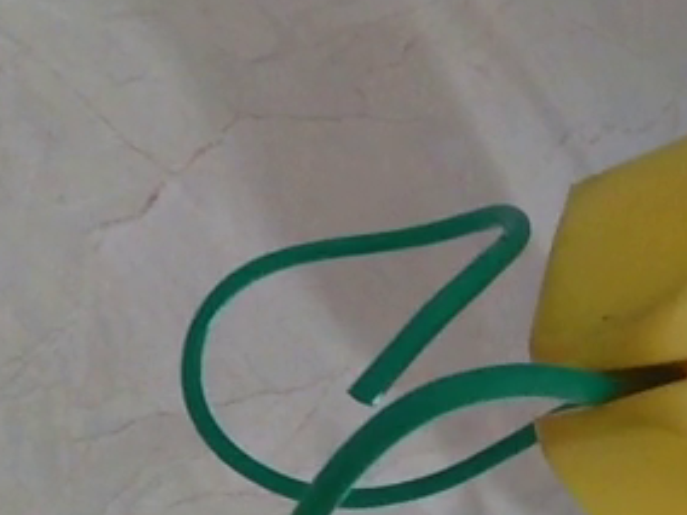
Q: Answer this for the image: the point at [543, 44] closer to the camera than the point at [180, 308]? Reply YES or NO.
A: NO
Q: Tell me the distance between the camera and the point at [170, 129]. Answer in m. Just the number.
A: 0.259
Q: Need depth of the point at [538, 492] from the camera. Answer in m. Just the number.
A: 0.378
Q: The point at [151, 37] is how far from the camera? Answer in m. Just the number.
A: 0.259
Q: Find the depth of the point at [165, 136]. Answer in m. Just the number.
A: 0.257
